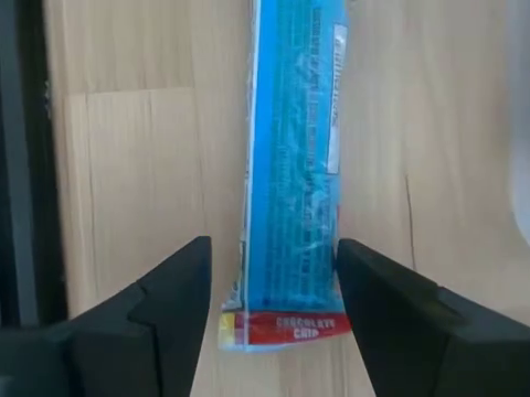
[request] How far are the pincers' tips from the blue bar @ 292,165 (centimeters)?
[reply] 2.9
